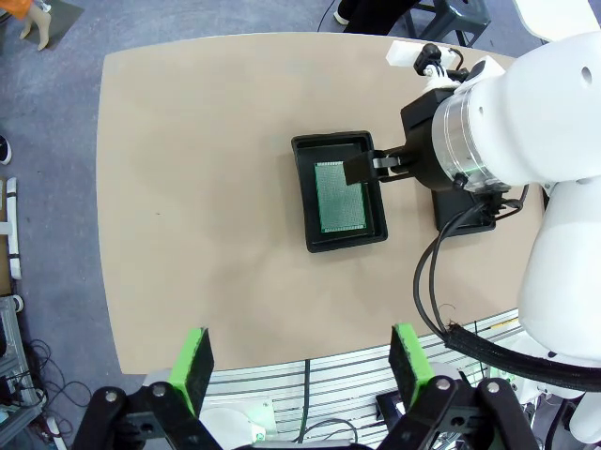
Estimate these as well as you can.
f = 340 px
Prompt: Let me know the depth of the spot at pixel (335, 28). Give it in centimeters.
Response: about 149.1 centimeters

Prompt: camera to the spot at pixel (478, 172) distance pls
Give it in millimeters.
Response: about 224 millimeters

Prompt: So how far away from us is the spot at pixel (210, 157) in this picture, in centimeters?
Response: about 54.1 centimeters

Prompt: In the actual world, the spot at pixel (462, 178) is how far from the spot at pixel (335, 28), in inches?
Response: about 62.3 inches

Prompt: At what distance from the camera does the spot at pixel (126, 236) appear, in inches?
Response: about 20.3 inches

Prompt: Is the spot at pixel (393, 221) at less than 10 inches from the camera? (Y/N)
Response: N

